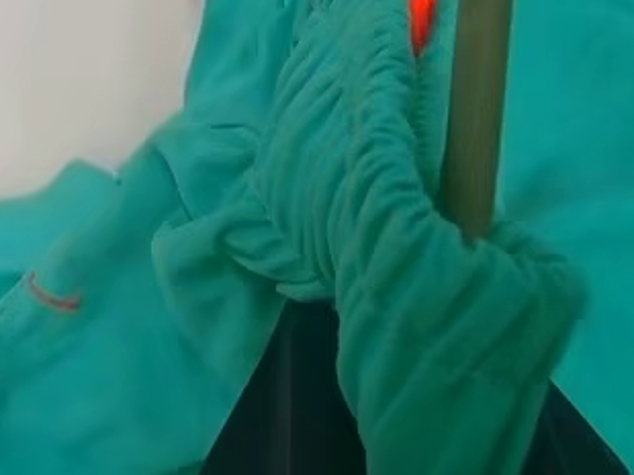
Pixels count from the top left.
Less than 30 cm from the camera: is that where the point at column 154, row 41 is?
yes
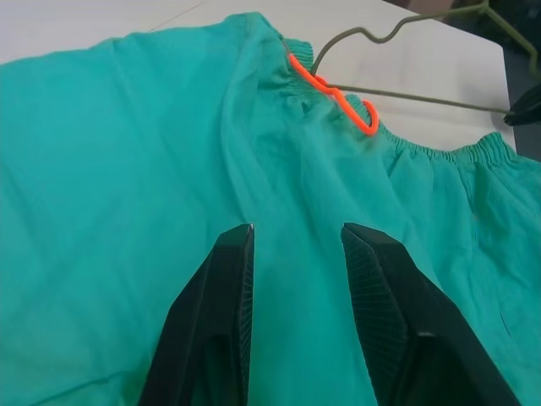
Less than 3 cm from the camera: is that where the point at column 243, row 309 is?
no
